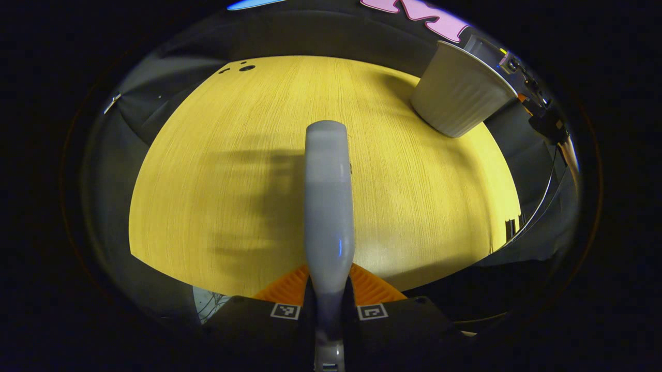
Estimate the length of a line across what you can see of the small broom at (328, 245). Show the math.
Real size: about 3.3 cm
Edges: (304, 246), (354, 245)
Apparent size = sqrt((354 - 304)^2 + (246 - 245)^2) = 50 px
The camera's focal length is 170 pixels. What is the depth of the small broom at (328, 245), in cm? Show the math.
Depth = focal length * real size / apparent size = 170 * 3.3 / 50 = 11.2 cm
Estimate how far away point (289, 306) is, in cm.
6.7
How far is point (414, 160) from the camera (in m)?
0.25
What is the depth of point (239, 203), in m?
0.19
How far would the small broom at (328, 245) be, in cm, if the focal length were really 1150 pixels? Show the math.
Depth = focal length * real size / apparent size = 1150 * 3.3 / 50 = 75.9 cm
